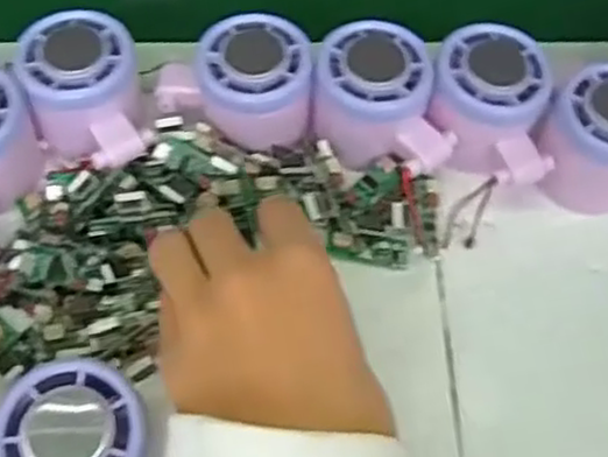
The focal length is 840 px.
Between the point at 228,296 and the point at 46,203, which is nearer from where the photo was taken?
the point at 228,296

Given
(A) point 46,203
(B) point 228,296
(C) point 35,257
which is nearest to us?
(B) point 228,296

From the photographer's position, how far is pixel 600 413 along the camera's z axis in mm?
379

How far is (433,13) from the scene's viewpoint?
83.7 cm

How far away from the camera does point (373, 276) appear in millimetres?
401

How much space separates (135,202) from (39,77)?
73 mm

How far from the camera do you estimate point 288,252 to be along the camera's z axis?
0.999 feet

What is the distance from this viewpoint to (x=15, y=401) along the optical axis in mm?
312

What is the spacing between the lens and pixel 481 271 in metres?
0.407

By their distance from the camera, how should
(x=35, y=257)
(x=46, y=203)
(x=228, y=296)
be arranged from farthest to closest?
(x=46, y=203), (x=35, y=257), (x=228, y=296)

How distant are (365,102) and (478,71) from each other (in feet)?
0.187

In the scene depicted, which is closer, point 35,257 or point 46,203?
point 35,257

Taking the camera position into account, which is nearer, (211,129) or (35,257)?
(35,257)

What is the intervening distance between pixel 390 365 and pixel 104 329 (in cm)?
12.8

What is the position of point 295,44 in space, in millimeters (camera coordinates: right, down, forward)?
(-4, -88, 396)

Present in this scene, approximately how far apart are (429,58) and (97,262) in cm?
18.1

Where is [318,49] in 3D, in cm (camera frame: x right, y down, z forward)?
(0.7, -8.7, 39.9)

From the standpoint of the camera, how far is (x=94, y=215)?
0.397m

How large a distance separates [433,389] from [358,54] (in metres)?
0.157

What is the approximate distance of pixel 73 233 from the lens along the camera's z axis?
0.388 m

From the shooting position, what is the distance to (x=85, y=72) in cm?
38.3

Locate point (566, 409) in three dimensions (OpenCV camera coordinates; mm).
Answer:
(115, 78, 381)

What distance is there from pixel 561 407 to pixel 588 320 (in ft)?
0.139
